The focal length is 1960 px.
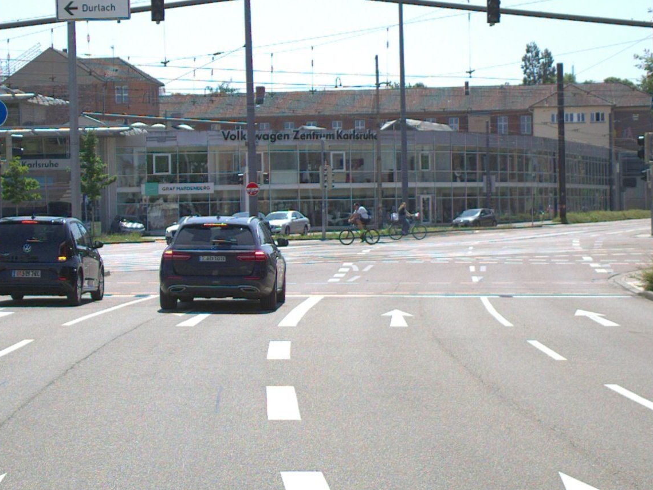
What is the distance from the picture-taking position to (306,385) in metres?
17.6

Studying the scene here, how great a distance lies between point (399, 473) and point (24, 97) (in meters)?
28.9

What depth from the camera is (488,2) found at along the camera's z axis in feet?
132

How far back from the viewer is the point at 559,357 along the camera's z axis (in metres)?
21.2

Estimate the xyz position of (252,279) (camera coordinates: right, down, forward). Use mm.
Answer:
(-1141, 536, 30297)

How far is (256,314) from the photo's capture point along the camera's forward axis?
29.1 metres

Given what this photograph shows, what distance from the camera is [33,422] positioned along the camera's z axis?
570 inches

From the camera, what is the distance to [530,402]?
1651 cm

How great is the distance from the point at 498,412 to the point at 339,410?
1.25 meters

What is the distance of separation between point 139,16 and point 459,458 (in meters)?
28.2

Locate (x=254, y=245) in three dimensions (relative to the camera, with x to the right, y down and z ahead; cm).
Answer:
(-111, 1, 3023)

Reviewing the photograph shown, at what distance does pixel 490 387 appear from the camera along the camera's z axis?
1767 cm

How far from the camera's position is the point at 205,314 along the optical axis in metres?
28.9

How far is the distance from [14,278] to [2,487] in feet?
69.0

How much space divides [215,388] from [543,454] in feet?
16.5

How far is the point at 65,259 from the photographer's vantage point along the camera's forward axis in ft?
104

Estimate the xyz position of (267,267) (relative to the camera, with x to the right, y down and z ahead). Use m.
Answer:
(-0.91, 0.34, 30.30)

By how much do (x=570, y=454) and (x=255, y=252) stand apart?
17542 mm
